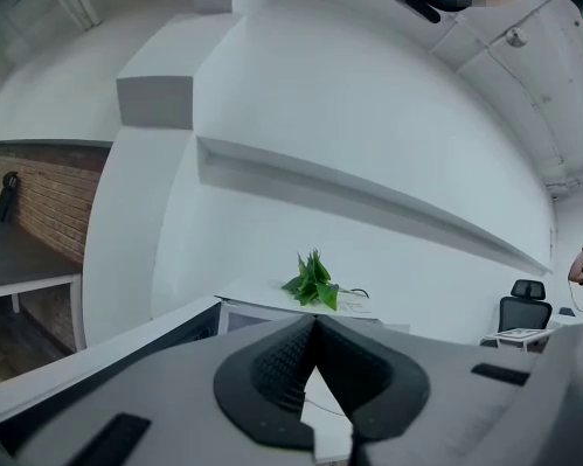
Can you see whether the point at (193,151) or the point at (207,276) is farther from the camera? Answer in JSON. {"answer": "point at (207,276)"}
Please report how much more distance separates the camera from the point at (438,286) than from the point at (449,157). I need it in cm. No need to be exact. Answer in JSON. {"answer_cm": 12}
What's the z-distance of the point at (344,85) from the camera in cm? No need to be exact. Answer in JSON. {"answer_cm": 70}
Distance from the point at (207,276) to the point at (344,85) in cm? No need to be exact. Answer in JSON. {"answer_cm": 113}
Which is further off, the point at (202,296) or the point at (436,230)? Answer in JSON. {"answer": "point at (436,230)"}
